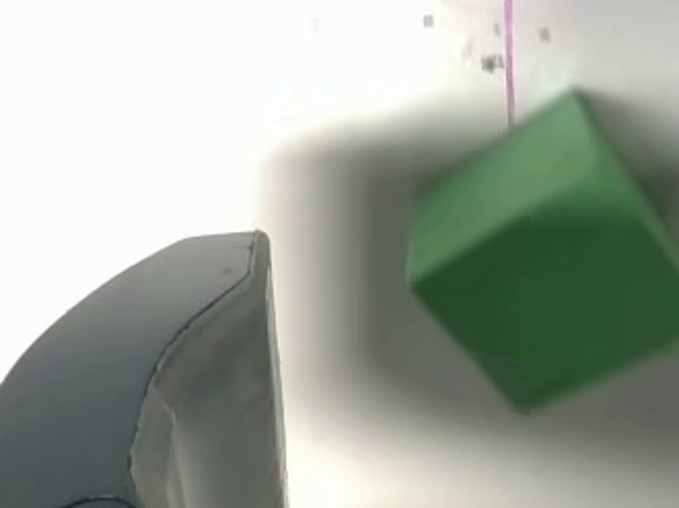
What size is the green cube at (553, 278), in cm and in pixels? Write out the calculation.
Actual size ≈ 5.2 cm
Edge pixels: (473, 160), (616, 371)
Apparent size = sqrt((616 - 473)^2 + (371 - 160)^2) = 255 px
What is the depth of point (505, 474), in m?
0.222
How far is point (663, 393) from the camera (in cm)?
19.8
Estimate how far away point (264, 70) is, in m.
0.174
